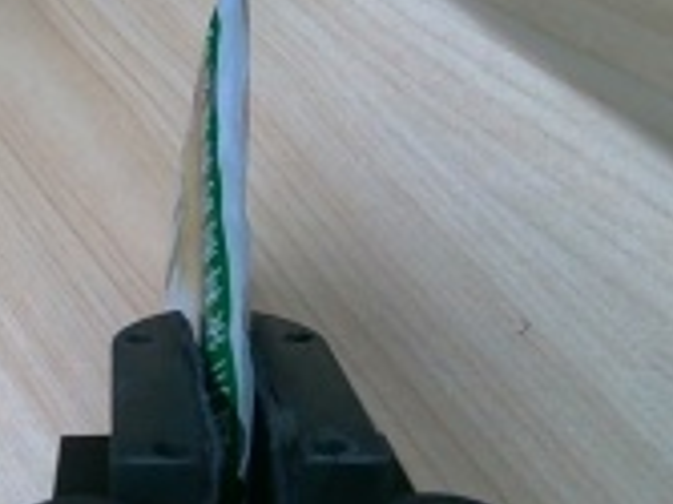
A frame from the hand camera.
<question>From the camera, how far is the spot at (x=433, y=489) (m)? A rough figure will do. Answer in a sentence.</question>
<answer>Relative to the camera, the spot at (x=433, y=489) sits at a depth of 0.15 m.</answer>
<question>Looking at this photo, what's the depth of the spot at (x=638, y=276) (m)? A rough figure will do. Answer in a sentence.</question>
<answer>The camera sees the spot at (x=638, y=276) at a depth of 0.16 m.</answer>
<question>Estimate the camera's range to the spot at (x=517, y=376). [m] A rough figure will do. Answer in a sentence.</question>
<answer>Seen from the camera, the spot at (x=517, y=376) lies at a depth of 0.15 m.</answer>
